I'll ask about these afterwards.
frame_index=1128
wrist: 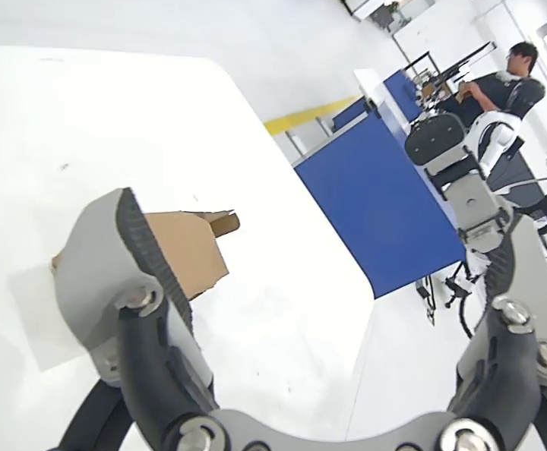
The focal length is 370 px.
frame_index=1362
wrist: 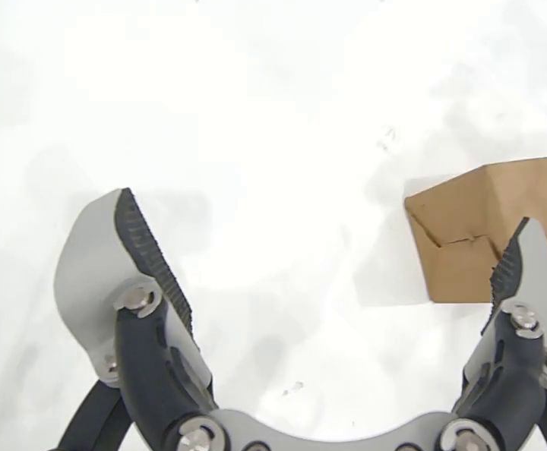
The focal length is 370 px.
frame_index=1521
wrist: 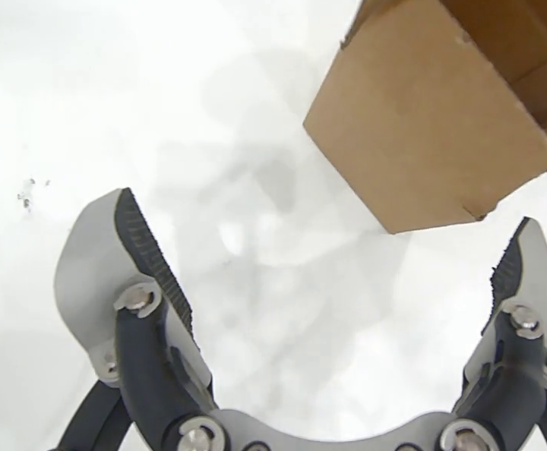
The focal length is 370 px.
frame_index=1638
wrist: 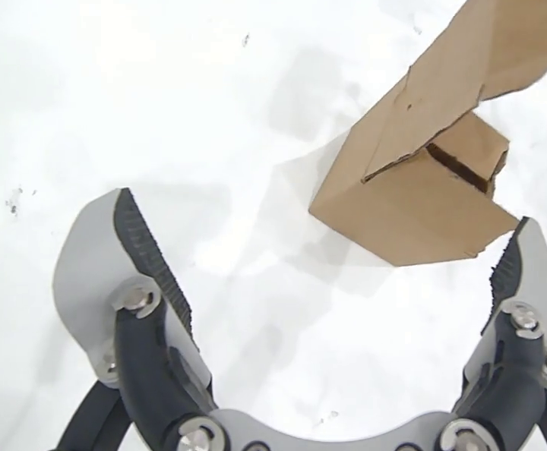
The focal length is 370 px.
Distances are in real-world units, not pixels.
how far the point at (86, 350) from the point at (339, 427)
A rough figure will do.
0.20 m
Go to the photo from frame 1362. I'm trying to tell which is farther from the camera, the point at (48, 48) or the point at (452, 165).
the point at (452, 165)
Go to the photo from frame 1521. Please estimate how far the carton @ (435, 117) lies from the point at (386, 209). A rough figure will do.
0.07 m
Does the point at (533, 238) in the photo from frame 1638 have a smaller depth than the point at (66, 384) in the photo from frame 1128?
yes
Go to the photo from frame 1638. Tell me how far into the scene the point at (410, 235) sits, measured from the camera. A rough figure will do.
0.21 m
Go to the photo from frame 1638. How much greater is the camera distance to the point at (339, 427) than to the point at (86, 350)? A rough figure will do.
0.15 m
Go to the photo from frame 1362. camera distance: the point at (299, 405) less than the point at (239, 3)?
yes
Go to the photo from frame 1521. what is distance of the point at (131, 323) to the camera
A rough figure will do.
0.08 m
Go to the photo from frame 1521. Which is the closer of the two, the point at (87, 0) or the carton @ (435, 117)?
the carton @ (435, 117)
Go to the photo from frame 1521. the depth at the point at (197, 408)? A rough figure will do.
0.07 m
